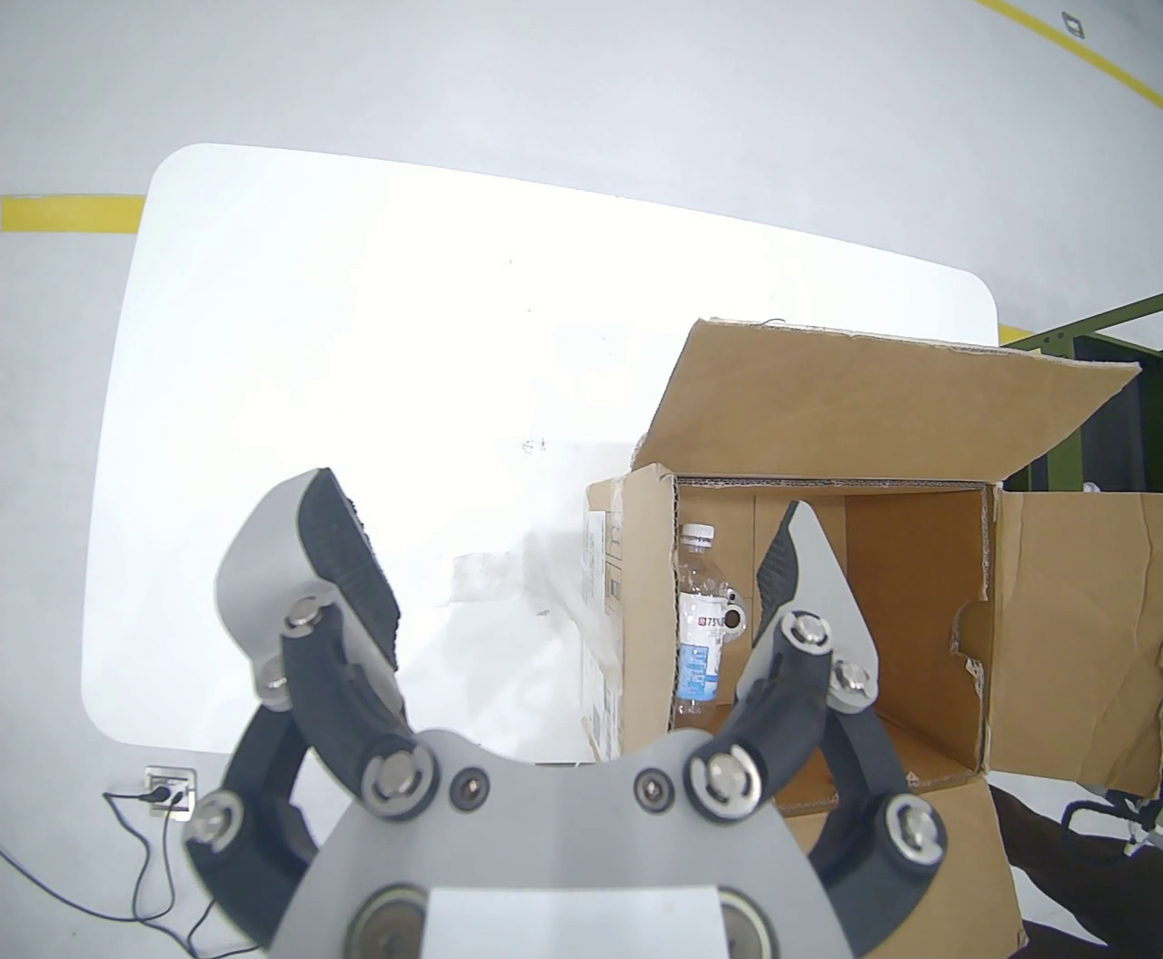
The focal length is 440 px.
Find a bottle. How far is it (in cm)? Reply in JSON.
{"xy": [704, 590], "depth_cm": 39.4}
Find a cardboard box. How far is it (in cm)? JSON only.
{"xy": [1015, 614], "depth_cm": 31.6}
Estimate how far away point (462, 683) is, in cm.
42.0
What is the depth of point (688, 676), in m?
0.378
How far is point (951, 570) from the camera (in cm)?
35.6
